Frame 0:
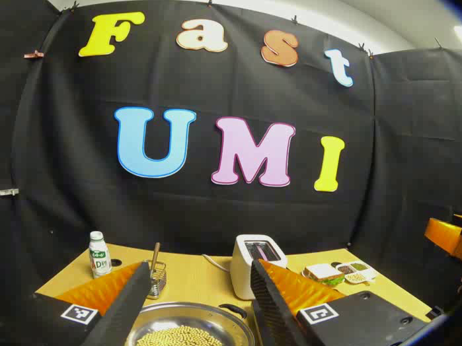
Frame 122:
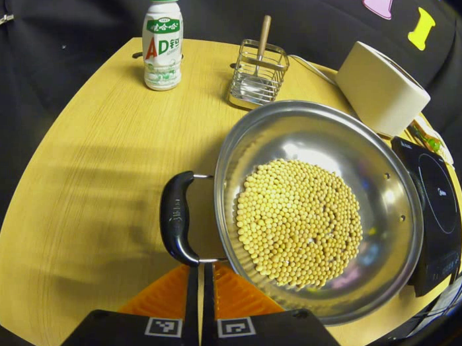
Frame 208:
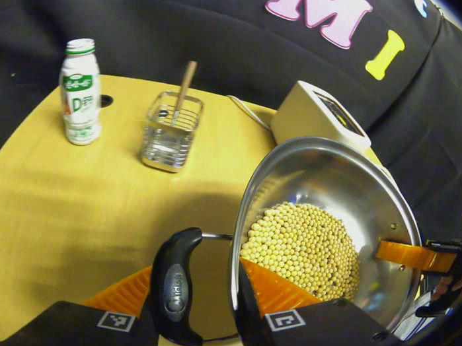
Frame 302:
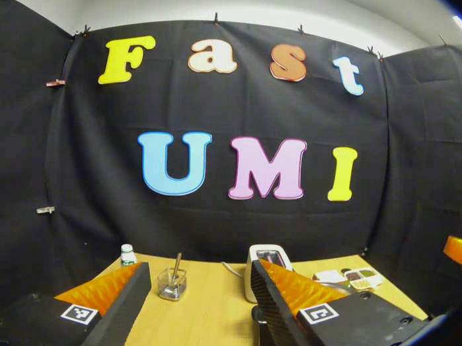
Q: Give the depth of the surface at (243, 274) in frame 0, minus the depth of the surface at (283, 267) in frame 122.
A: 12.8 in.
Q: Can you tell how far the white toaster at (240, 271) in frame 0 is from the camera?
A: Roughly 21.2 in.
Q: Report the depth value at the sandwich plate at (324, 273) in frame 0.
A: Roughly 22.3 in.
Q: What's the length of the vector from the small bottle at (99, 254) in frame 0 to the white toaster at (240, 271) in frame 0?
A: Roughly 15.8 in.
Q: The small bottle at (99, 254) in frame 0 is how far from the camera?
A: Roughly 18.4 in.
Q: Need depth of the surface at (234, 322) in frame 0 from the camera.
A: Roughly 14.1 in.
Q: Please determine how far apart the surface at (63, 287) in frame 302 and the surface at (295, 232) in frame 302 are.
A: Roughly 48.9 in.
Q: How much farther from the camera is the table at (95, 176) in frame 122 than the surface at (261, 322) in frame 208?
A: 5.4 in.
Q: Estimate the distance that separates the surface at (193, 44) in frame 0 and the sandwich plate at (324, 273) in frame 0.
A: Roughly 42.9 in.
